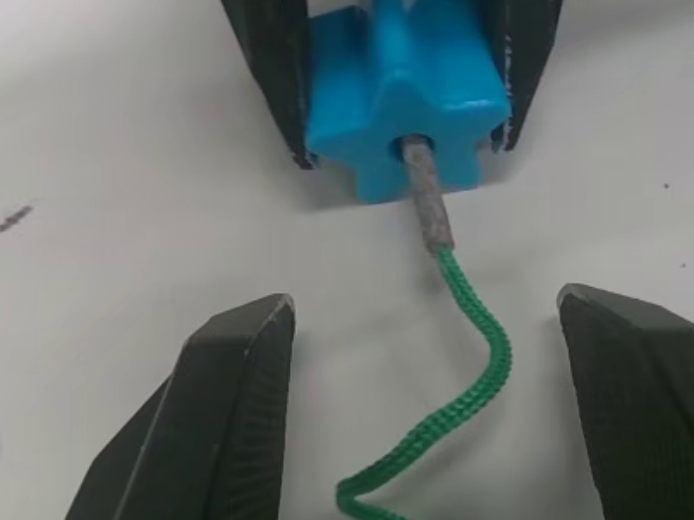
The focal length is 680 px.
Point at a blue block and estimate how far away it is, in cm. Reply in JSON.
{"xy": [404, 64], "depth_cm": 9.8}
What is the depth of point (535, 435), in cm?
9.6
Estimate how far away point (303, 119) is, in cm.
10.8
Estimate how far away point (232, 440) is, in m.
0.066
